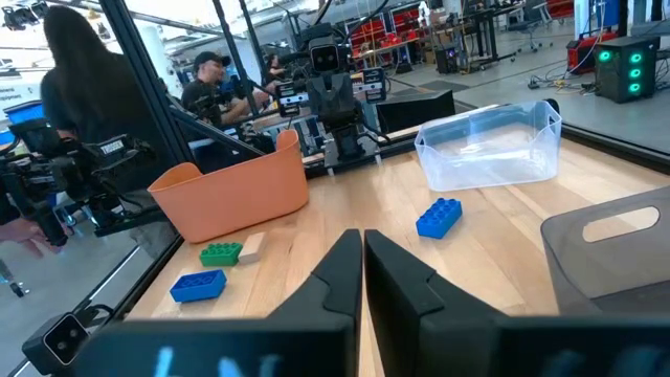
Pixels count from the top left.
Query: Would the centre of the photo get closer to the green block at (220, 254) if the green block at (220, 254) were nudged slightly leftward?
Result: no
Query: Scanning the gripper right-to-left across the camera view, does it line up with the green block at (220, 254) before or after crossing where it is now?
Result: after
Query: Which side edge of the image is the blue block at (436, 221) not close to, right or left?
Result: left
Query: To put the blue block at (436, 221) dead centre, is aiming the camera a bit more to the right the correct fix?
Result: yes
